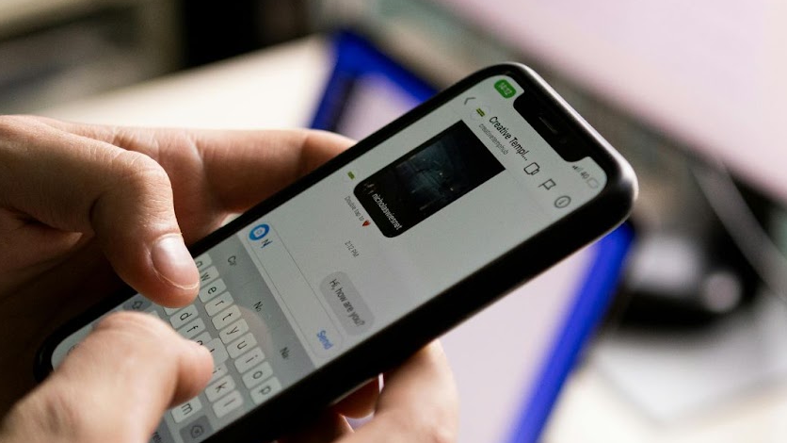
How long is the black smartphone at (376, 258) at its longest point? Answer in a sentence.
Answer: Based on the photo, the length of the black smartphone at (376, 258) is estimated at 135 mm.
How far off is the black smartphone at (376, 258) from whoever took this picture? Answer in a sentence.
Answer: The black smartphone at (376, 258) is at a depth of 386 mm.
